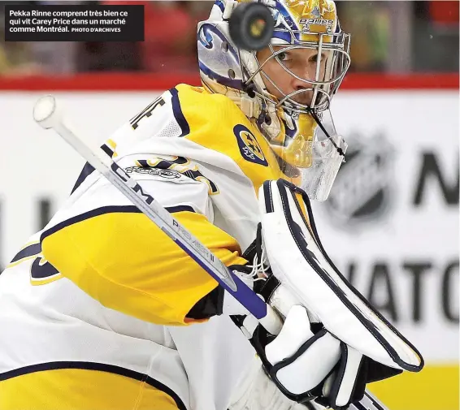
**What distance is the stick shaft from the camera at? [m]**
Approx. 2.31 metres

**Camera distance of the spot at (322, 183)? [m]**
Approx. 2.99 metres

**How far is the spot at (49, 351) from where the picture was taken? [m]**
Approx. 2.64 metres

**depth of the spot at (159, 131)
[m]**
Approx. 2.63 metres

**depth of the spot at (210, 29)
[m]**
Approx. 2.88 metres

